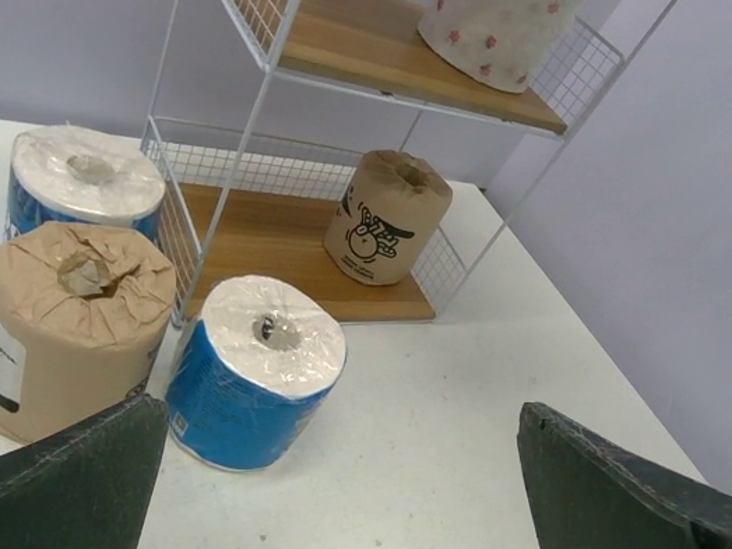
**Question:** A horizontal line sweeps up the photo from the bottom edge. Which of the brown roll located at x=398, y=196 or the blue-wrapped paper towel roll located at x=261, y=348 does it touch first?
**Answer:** The blue-wrapped paper towel roll.

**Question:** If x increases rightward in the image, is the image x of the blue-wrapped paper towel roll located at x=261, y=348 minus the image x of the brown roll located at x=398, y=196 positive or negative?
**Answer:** Negative.

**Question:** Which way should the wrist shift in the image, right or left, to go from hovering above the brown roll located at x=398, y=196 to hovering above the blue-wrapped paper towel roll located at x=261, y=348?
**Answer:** Left.

